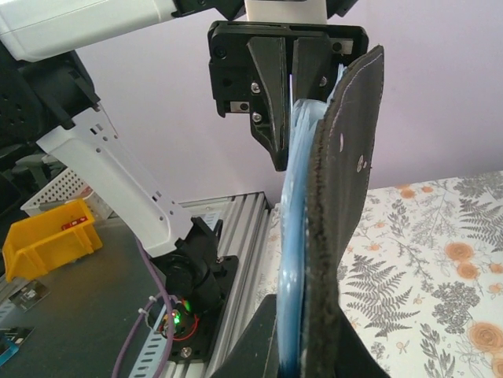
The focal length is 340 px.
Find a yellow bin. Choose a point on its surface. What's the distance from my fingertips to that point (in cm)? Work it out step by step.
Where the fingertips would meet: at (303, 312), depth ≈ 9.5 cm
Yellow bin: at (53, 238), depth ≈ 68.1 cm
Ahead = object depth - fingertip depth = 68.1 - 9.5 = 58.6 cm
Right of the fingertips ≈ -49.7 cm
Down from the fingertips ≈ 6.0 cm
Straight-line distance = √(ahead² + right² + down²) = √(58.6² + (-49.7)² + 6.0²) = 77.1 cm
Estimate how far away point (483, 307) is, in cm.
44.2
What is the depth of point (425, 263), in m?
0.523
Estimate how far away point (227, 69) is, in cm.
21.7
